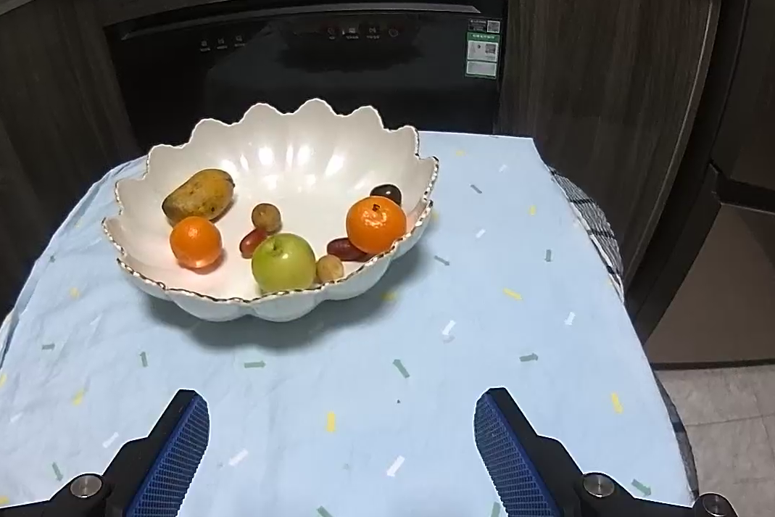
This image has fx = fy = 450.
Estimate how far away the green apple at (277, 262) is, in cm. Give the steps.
Real size ≈ 4.6 cm
Edge pixels: (251, 265), (315, 258)
Apparent size = sqrt((315 - 251)^2 + (265 - 258)^2) = 64 px
Depth = focal length * real size / apparent size = 450 * 4.6 / 64 = 32.3 cm
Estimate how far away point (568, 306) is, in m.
0.32
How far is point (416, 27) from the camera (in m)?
0.52
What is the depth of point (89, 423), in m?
0.28
